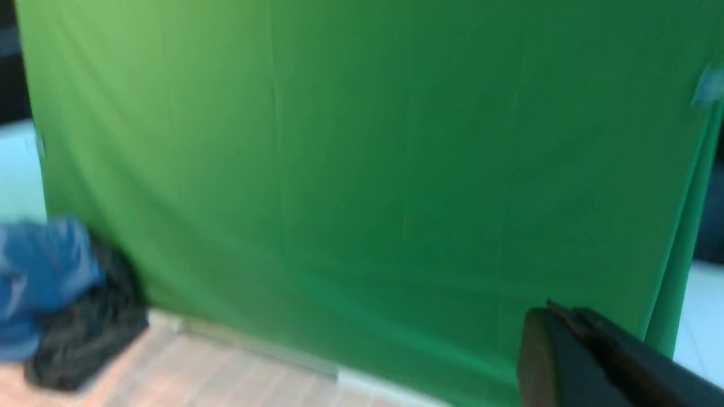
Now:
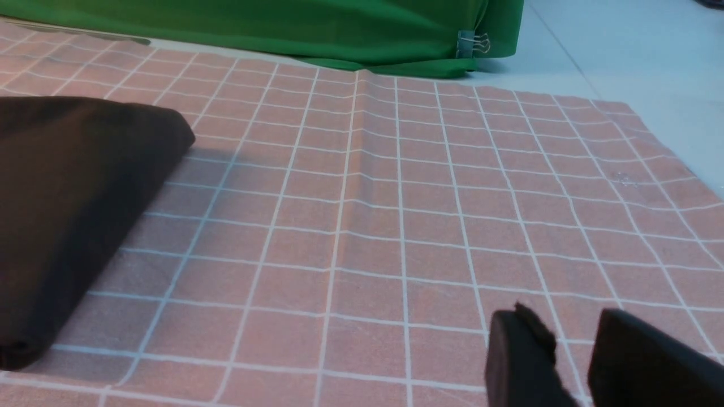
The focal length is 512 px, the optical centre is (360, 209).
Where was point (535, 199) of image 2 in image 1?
out of view
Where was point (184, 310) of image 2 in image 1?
out of view
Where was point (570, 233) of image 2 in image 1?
out of view
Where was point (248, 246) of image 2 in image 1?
out of view
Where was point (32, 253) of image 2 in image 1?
out of view
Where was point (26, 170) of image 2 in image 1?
out of view
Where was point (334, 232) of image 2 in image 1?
out of view
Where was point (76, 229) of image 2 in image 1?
out of view
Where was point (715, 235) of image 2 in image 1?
out of view
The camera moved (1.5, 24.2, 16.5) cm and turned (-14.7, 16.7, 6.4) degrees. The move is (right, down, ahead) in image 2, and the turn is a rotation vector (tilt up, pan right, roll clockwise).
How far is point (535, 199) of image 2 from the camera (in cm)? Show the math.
Match in image 1: out of view, so can't triangulate
Depth ≈ 43.2 cm
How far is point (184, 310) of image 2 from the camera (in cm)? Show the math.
Match in image 1: out of view, so can't triangulate
Depth ≈ 30.3 cm
